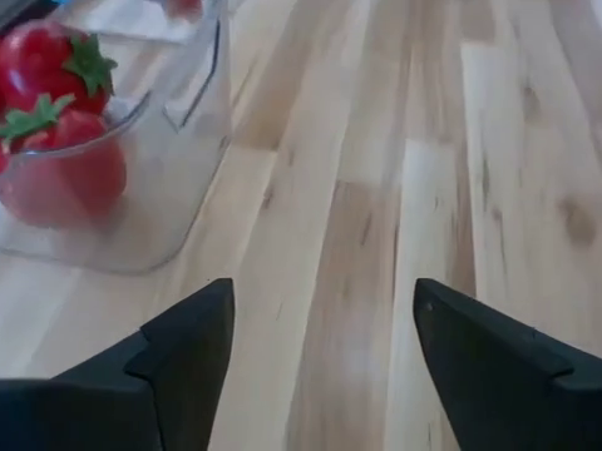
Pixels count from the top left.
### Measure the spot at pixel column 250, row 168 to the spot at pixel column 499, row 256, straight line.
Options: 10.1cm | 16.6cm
16.6cm

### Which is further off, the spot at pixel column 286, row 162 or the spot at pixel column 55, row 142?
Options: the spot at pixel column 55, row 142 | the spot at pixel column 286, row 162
the spot at pixel column 286, row 162

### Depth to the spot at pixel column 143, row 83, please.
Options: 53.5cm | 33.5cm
33.5cm

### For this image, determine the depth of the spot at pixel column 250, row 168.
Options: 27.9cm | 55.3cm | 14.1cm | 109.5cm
27.9cm

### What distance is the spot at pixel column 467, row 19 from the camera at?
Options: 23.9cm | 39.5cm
39.5cm

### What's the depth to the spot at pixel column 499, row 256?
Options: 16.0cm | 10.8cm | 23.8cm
23.8cm

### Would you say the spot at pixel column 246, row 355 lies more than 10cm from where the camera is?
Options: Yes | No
Yes

